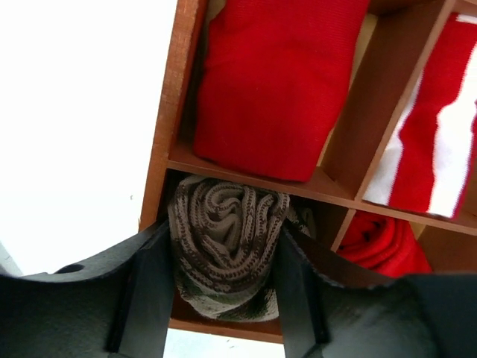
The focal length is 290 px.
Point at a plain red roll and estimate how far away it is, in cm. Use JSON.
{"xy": [378, 242], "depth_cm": 13.4}
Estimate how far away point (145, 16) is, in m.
0.138
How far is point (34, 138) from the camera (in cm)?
15.8
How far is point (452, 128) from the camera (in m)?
0.121
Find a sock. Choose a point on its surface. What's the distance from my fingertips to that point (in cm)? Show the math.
Where the fingertips would meet: at (225, 215), depth ≈ 14.9 cm
Sock: at (273, 89), depth ≈ 11.4 cm
Forward = object depth − fingertip depth = 11.4 − 14.9 = -3.5 cm
Right of the fingertips ≈ 2.0 cm
Down from the fingertips ≈ -5.3 cm
Straight-line distance = √(forward² + right² + down²) = √((-3.5)² + 2.0² + (-5.3)²) = 6.7 cm
